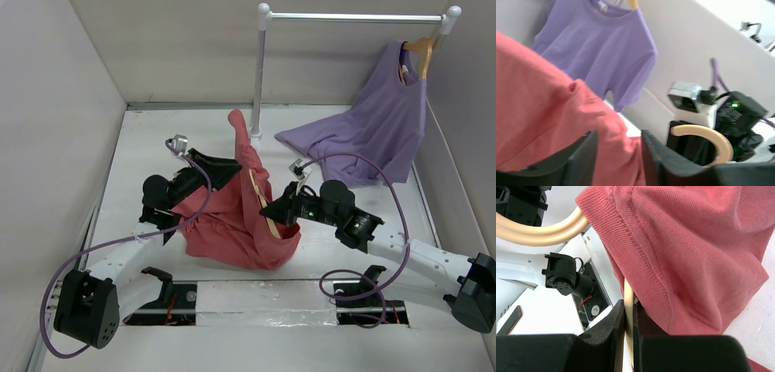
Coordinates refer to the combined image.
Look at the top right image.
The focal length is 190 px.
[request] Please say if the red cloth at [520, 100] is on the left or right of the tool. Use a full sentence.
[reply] Relative to the end effector, the red cloth at [520, 100] falls on the left.
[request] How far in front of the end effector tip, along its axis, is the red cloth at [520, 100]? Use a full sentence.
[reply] Counting only the direction the gripper points, the red cloth at [520, 100] is ahead of the jaw tips by 33 mm.
